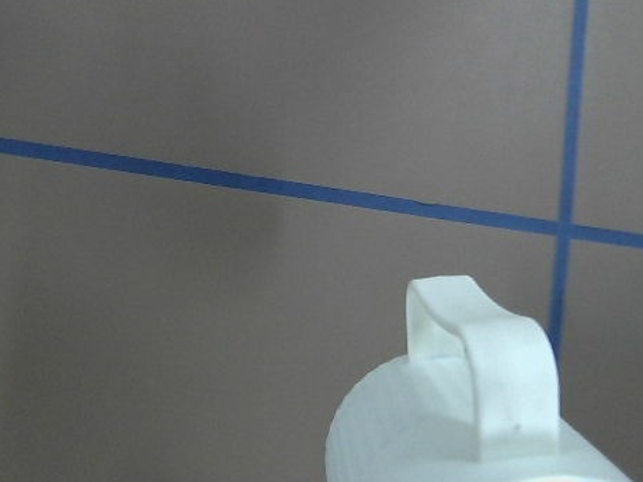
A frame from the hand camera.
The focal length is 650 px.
Prompt: How much distance separates the camera from pixel x=17, y=103? Report lengths in centimeters.
Response: 42.2 cm

Prompt: Pixel x=278, y=294 — depth? Report lengths in centimeters.
Response: 42.4 cm

Prompt: Is pixel x=489, y=249 at less than 20 cm from the camera? Reply YES or NO.
Response: NO

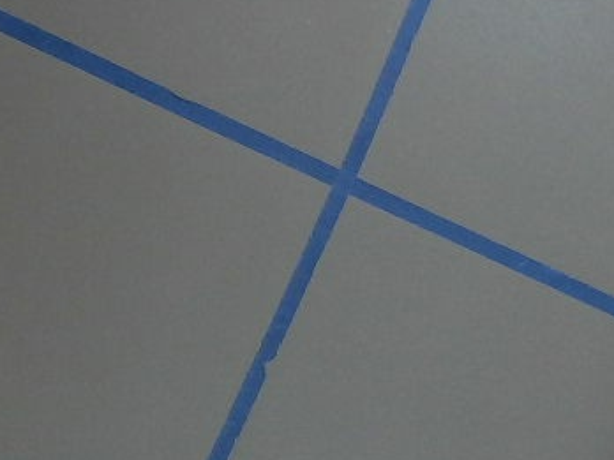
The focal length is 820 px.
Prompt: How much distance separates the camera from pixel x=262, y=240? Report lengths in centimeters.
Response: 42.6 cm

Prompt: Pixel x=348, y=325 — depth? Report lengths in centimeters.
Response: 43.7 cm

Prompt: Is pixel x=602, y=157 at less than 58 cm from the camera? Reply YES or NO.
Response: YES

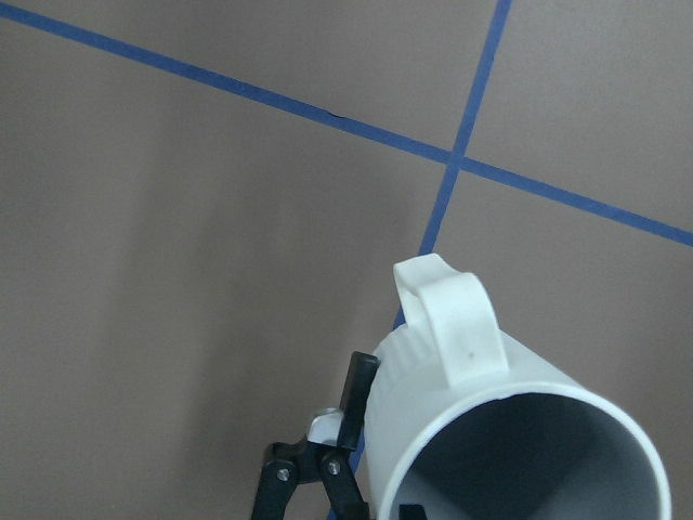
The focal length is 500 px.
Prompt: How much distance separates the camera from pixel x=626, y=131? Report lengths in centimeters.
Response: 37.7 cm

Prompt: Pixel x=575, y=56 — depth? Report lengths in centimeters.
Response: 37.3 cm

Prompt: Is pixel x=267, y=121 at less than 60 cm from the camera? Reply YES or NO.
Response: YES

